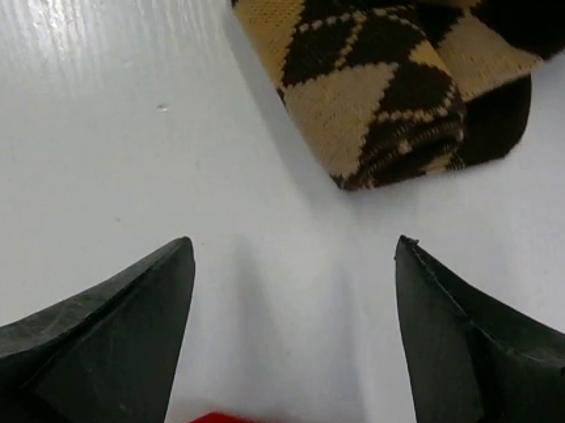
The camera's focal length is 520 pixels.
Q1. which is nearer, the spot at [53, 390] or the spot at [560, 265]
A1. spot at [53, 390]

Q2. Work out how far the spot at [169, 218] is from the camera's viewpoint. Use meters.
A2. 0.198

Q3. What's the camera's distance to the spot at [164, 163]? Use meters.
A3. 0.194

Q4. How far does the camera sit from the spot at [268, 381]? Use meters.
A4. 0.212

